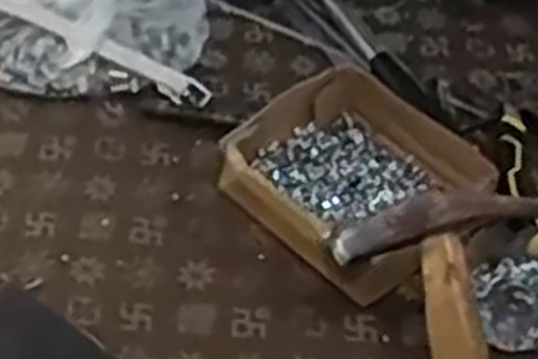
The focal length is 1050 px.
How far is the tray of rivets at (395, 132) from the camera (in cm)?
67.0
